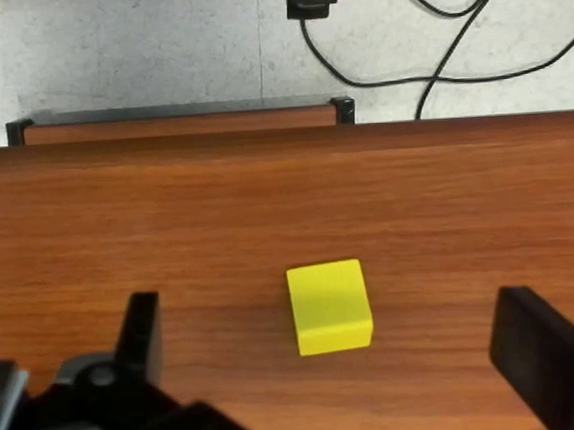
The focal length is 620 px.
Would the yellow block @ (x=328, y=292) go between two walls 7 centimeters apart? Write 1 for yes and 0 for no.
1

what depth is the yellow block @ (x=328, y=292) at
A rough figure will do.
0.25 meters

